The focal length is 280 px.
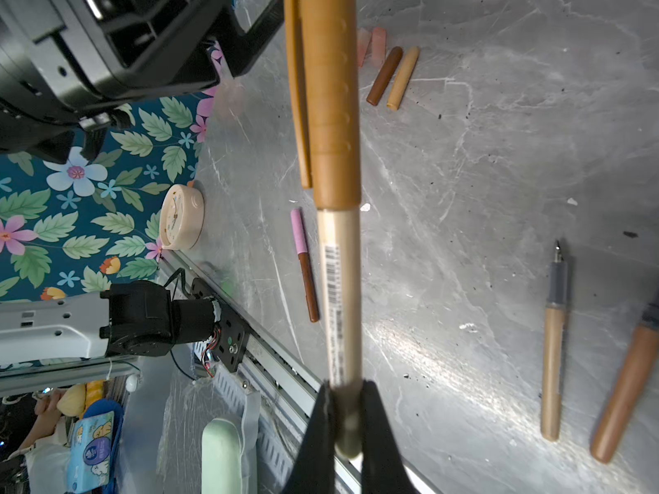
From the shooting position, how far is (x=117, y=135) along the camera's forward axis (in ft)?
1.94

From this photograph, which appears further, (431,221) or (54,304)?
(54,304)

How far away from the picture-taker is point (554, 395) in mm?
176

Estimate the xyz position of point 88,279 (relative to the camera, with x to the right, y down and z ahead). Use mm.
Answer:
(-513, 64, 628)

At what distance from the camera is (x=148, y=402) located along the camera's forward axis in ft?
2.08

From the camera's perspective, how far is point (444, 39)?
258 mm

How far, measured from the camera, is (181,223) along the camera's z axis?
0.55 metres

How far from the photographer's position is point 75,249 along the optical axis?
602 mm

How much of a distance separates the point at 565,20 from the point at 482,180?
0.12 meters

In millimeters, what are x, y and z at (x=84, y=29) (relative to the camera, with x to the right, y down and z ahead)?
(-82, -68, 96)

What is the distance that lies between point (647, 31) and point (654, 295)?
0.16 meters

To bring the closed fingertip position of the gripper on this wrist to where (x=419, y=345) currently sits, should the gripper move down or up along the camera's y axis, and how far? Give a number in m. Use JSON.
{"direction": "down", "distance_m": 0.035}

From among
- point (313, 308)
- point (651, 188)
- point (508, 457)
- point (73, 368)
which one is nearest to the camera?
point (651, 188)

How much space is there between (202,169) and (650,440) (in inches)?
27.13

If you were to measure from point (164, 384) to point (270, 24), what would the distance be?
2.127 feet

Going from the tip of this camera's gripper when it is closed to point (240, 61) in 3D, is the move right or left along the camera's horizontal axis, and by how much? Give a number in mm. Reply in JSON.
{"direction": "left", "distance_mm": 56}

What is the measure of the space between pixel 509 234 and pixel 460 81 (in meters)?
0.14

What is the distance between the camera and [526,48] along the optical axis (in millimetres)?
209

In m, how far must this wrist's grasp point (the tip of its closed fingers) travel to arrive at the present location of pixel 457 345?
0.17

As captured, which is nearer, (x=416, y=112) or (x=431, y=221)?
(x=431, y=221)

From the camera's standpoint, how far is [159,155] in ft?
2.12

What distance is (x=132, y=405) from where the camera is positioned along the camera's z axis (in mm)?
695

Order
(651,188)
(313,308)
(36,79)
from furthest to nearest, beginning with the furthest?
(313,308) > (651,188) > (36,79)

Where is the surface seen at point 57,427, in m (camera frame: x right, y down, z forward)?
(-0.747, 0.464, 0.827)

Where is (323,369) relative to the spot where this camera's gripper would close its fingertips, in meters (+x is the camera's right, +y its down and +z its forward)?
(-0.010, 0.083, 0.223)

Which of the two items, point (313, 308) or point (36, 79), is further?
point (313, 308)

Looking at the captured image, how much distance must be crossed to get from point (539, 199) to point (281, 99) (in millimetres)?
379
